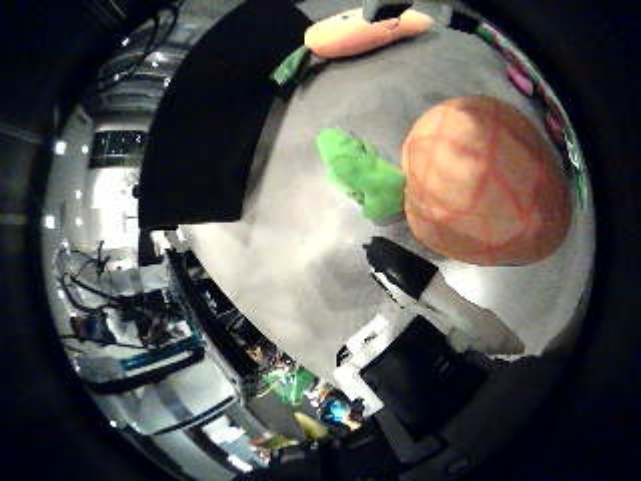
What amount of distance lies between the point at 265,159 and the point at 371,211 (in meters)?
0.159

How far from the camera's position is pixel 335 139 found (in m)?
0.089

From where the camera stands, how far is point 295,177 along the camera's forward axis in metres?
0.155

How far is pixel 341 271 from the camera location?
0.138m

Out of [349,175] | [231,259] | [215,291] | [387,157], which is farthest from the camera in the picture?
[215,291]

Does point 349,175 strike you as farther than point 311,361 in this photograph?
No

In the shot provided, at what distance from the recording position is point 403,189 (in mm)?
71

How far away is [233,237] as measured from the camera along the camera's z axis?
0.229 metres

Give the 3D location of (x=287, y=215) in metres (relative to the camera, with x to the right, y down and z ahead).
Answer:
(-0.034, -0.024, 0.165)

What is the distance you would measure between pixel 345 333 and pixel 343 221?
4.54 inches

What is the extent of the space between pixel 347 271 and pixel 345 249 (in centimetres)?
2.0

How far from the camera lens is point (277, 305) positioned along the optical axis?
0.188m

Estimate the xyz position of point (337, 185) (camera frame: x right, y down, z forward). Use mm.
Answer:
(18, -47, 132)

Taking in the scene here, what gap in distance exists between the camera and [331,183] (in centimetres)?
13.5

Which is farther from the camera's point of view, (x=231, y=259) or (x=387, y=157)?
(x=231, y=259)

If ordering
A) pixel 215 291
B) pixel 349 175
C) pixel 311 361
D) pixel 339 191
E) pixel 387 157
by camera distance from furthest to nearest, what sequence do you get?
1. pixel 215 291
2. pixel 311 361
3. pixel 339 191
4. pixel 387 157
5. pixel 349 175

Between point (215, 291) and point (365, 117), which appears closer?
point (365, 117)

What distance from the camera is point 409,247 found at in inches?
4.19

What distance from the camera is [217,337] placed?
0.798 ft

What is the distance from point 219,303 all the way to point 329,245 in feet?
1.066

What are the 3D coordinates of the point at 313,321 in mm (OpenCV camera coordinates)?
(-5, 97, 159)

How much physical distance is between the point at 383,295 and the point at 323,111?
7.53 inches

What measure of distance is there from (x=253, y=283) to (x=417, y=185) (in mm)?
228
